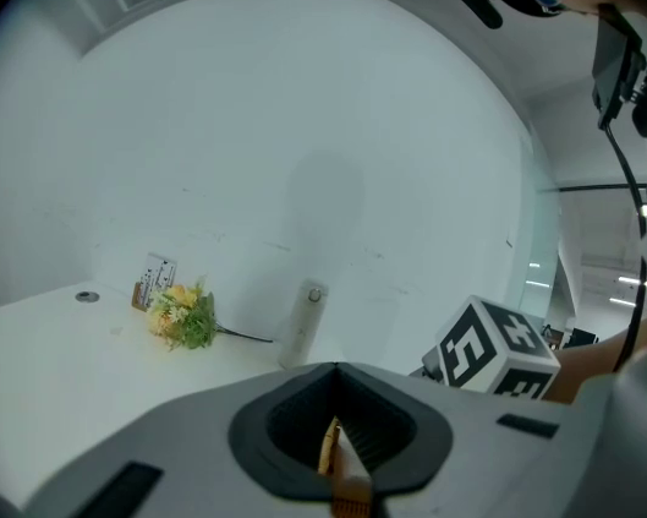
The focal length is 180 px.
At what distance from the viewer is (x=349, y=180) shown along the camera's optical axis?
1.581 ft

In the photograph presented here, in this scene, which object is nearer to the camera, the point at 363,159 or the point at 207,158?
the point at 207,158

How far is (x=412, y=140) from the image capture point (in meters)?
0.52

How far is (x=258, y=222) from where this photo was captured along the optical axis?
1.436 feet

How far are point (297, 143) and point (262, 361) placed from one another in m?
0.53

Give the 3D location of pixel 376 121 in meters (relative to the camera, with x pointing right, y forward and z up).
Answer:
(0.156, 0.491, 0.426)

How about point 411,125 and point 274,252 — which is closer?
point 274,252

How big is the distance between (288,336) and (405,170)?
568mm

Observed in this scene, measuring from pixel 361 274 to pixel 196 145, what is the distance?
0.56 metres

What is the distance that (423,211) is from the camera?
1.780 ft

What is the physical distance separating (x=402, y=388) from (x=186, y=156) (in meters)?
0.59

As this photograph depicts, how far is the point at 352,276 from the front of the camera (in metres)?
0.50

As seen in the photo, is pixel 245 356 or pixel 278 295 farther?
pixel 278 295

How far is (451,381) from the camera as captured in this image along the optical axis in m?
0.10

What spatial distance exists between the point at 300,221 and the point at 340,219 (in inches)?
4.17

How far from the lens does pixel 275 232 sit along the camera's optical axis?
1.467 feet

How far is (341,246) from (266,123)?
0.39 metres

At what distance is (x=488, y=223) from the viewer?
635 mm

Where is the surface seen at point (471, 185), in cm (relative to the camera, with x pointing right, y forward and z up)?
(58.8, 59.6, 30.8)

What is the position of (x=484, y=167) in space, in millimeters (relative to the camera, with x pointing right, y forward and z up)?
(711, 619, 428)

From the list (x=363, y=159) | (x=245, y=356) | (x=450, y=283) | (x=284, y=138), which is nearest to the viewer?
(x=245, y=356)

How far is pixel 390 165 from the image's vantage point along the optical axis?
1.665ft

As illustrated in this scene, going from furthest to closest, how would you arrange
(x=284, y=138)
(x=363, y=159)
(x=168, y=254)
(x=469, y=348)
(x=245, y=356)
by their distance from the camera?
1. (x=363, y=159)
2. (x=284, y=138)
3. (x=168, y=254)
4. (x=245, y=356)
5. (x=469, y=348)
